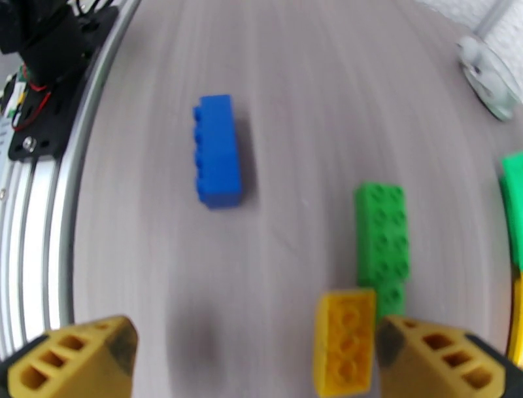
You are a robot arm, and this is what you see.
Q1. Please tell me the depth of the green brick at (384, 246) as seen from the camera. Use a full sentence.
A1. The green brick at (384, 246) is at a depth of 15.0 cm.

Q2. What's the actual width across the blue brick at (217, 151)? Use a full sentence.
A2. The blue brick at (217, 151) measures 2.4 cm across.

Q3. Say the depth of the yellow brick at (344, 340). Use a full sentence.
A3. The estimated depth of the yellow brick at (344, 340) from the camera is 13.1 cm.

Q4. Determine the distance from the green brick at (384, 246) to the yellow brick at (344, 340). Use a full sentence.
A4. The 3D distance between the green brick at (384, 246) and the yellow brick at (344, 340) comes to 6.0 cm.

